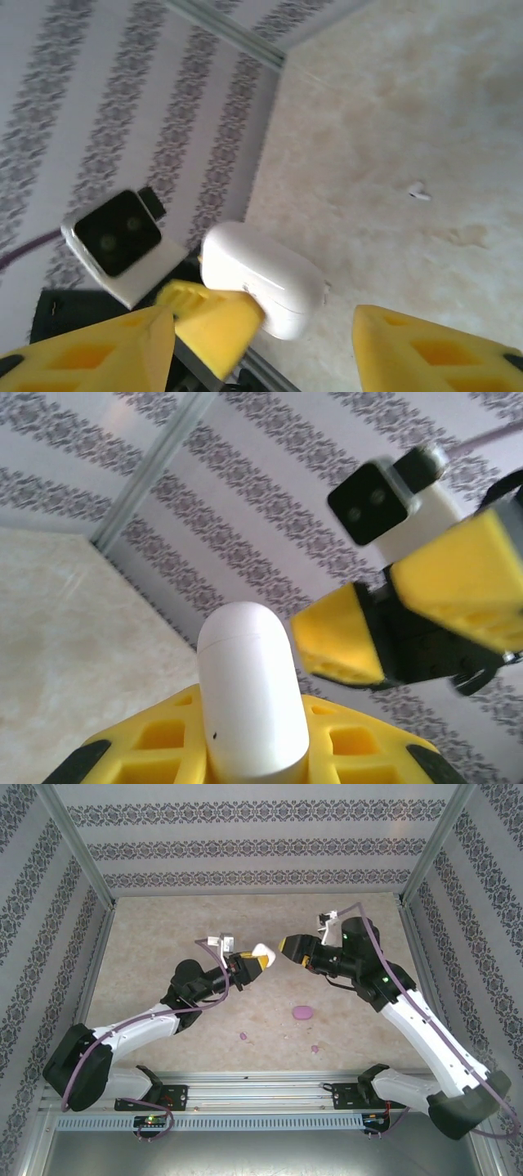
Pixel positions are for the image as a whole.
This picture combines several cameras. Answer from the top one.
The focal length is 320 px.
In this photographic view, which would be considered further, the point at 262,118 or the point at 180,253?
the point at 262,118

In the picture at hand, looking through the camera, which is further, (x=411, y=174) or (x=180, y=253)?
(x=411, y=174)

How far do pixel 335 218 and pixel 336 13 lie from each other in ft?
1.48

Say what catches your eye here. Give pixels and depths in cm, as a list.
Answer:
- case (262, 275): 12.9 cm
- white earbud (418, 191): 42.5 cm

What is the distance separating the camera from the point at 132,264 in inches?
7.47

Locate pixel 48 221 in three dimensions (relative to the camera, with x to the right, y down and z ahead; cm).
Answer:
(-42.7, 4.3, 63.8)

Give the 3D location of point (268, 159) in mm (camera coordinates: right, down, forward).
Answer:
(16, -96, 774)

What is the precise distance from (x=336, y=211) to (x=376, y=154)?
0.11m

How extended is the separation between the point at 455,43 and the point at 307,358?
1.672ft

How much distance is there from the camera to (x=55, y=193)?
0.64 metres

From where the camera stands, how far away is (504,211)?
0.34 m

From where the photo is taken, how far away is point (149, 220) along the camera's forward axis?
19.9 centimetres

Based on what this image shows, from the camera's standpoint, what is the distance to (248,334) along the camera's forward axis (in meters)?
0.14

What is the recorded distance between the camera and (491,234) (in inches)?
13.38

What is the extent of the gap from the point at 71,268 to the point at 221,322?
65.7 cm

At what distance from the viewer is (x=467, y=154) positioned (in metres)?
0.38

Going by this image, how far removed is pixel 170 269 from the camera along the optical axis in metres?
0.21

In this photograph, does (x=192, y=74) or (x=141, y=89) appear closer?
(x=141, y=89)
